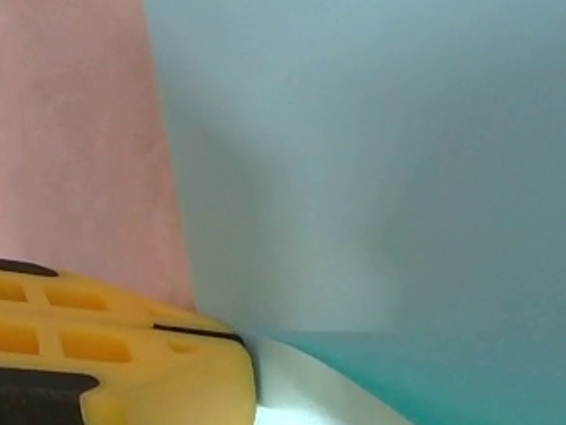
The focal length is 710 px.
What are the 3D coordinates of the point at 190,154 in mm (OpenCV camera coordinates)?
(-16, -10, 121)

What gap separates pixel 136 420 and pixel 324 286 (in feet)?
0.12

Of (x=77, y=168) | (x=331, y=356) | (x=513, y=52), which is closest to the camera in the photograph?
(x=513, y=52)

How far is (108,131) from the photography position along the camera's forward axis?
0.442 feet

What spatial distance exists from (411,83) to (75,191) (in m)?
0.08

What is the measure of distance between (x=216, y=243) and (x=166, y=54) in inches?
1.31

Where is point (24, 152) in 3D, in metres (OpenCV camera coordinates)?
(-0.059, -0.013, 0.157)

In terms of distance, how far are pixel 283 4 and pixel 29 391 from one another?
63mm

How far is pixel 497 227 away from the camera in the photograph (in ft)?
0.29

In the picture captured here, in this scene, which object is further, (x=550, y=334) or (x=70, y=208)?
(x=70, y=208)

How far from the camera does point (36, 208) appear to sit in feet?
0.52

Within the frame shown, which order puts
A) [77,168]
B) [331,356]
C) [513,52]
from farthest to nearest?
[77,168] → [331,356] → [513,52]

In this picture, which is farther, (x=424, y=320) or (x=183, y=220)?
(x=183, y=220)

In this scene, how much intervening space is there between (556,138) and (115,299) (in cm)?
7.3

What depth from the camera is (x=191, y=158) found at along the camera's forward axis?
0.396 ft

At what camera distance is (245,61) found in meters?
0.11

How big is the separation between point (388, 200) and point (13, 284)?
62 millimetres

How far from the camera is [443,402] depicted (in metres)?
0.10

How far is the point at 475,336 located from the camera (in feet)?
0.30

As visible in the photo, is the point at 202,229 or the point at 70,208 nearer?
the point at 202,229

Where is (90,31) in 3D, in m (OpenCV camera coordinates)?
(-0.037, -0.034, 0.133)

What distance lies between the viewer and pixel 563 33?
0.08 meters

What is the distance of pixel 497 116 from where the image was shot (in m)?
0.09
